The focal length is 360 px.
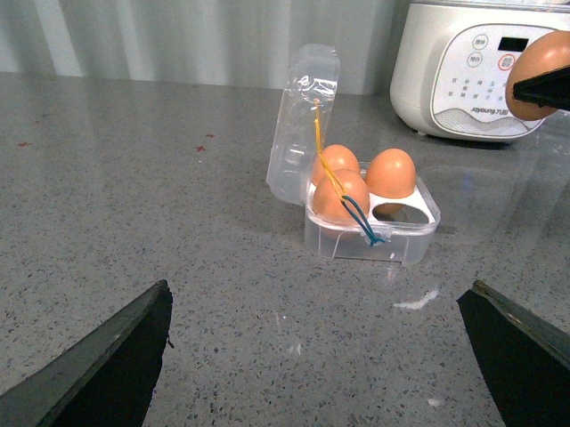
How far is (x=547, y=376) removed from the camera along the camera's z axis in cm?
7.3

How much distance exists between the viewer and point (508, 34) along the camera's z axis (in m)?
0.402

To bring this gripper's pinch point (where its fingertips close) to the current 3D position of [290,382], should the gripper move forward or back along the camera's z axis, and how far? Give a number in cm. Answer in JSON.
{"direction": "forward", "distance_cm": 8.0}

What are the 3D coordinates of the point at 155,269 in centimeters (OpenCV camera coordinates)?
(-9.0, 3.6, 24.8)

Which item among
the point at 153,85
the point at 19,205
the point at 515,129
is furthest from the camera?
the point at 153,85

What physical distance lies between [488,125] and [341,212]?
326mm

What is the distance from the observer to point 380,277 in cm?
25.3

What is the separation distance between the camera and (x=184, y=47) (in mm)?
699

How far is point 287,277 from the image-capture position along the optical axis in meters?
0.248

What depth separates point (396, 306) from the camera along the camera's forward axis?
23.0 cm

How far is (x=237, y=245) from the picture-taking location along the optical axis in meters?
0.276

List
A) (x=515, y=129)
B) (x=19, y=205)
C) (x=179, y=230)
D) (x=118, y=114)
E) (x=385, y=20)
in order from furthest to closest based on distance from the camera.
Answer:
(x=385, y=20) → (x=118, y=114) → (x=515, y=129) → (x=19, y=205) → (x=179, y=230)

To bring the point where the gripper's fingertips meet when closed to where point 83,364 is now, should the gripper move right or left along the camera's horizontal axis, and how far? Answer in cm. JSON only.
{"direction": "left", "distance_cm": 4.7}

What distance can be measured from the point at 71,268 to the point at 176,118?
34.6 centimetres

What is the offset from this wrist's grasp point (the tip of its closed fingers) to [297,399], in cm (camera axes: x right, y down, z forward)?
(-0.3, 6.8, 7.2)

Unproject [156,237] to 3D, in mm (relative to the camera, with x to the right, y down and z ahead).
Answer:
(-101, 14, 280)

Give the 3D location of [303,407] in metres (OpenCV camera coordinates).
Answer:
(0.009, 0.091, 0.171)

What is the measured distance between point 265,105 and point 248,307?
486mm

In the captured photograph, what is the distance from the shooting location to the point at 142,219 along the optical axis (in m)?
0.300

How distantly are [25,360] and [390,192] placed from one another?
263 mm

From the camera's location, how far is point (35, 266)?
0.245 metres

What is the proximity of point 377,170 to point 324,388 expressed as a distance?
0.583 ft

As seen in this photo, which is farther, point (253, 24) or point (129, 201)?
point (253, 24)

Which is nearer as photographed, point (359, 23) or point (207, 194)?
point (207, 194)

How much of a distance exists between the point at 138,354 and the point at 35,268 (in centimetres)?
21.3

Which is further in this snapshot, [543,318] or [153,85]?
[153,85]

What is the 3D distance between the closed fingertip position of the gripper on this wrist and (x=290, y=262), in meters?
0.161
